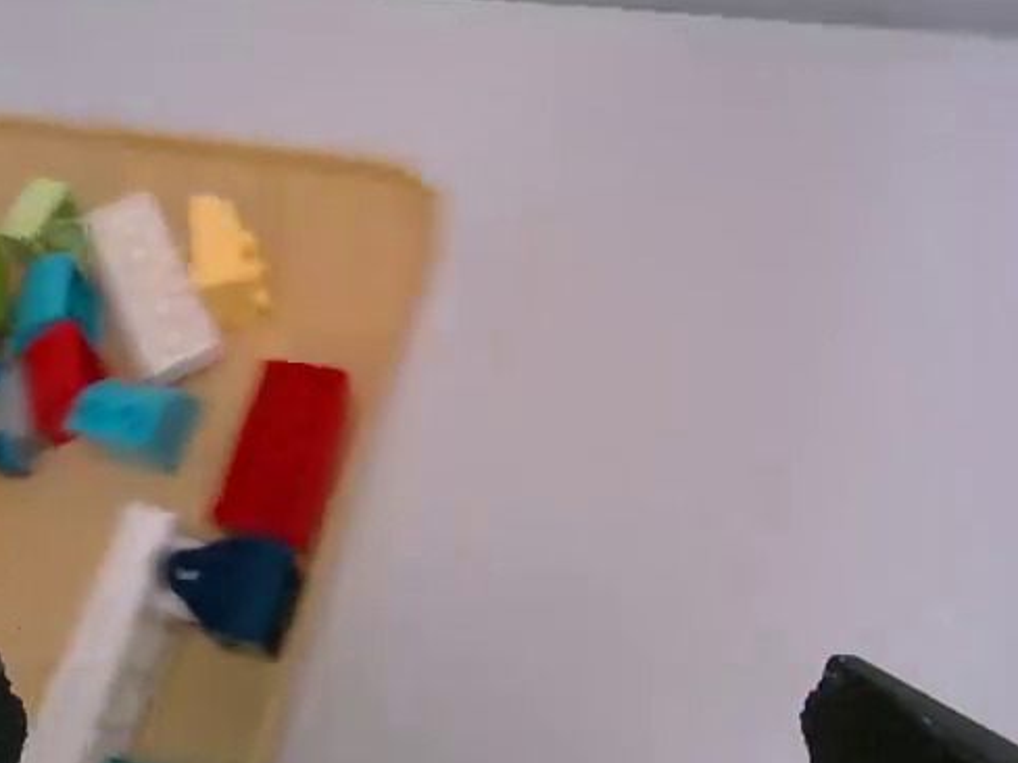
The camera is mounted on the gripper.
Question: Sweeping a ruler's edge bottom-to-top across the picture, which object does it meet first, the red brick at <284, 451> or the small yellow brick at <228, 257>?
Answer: the red brick

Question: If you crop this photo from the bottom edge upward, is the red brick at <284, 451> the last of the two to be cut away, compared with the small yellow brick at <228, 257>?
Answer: no

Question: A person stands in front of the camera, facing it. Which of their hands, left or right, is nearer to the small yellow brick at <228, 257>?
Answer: right

